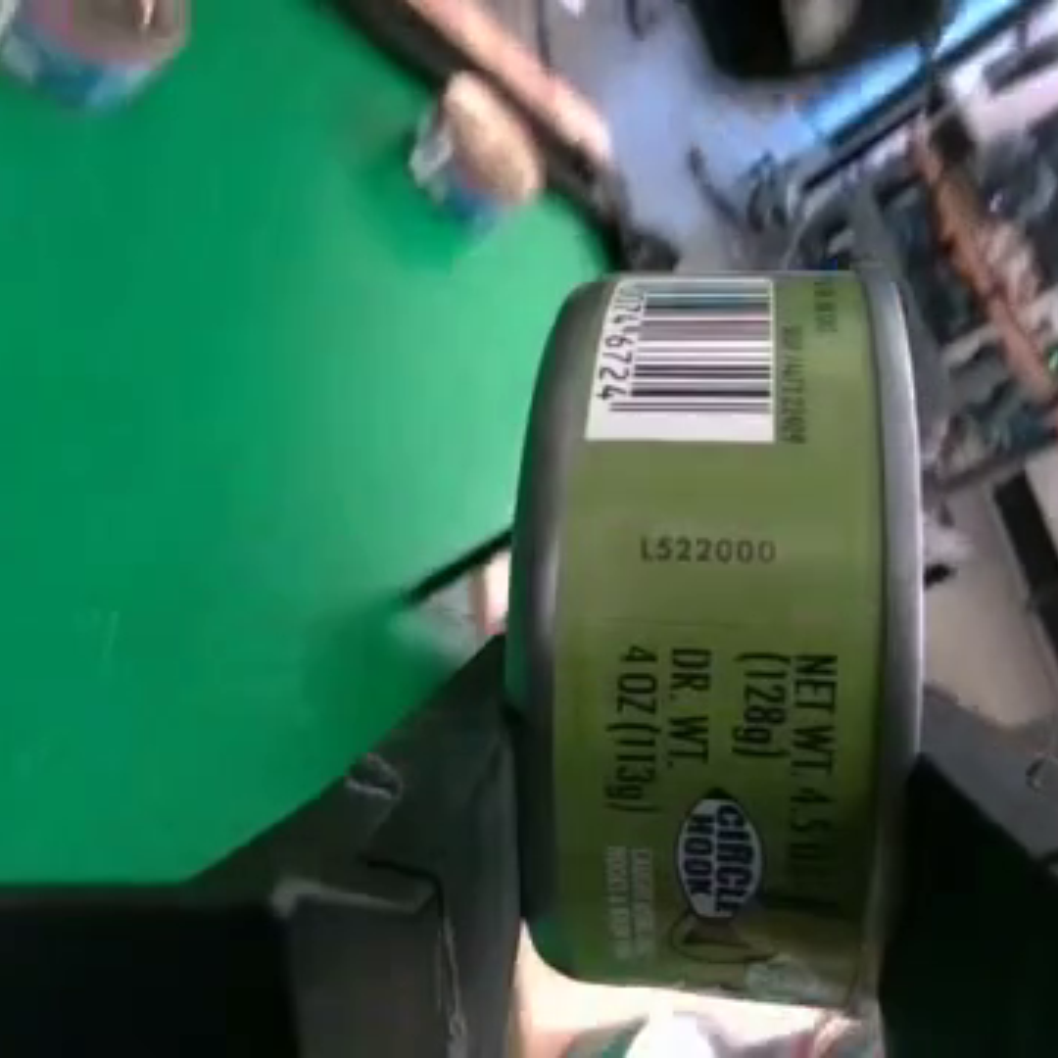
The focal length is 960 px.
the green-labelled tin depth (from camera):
7.8 cm
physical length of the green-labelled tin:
6.9 cm
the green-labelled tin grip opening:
3.4 cm
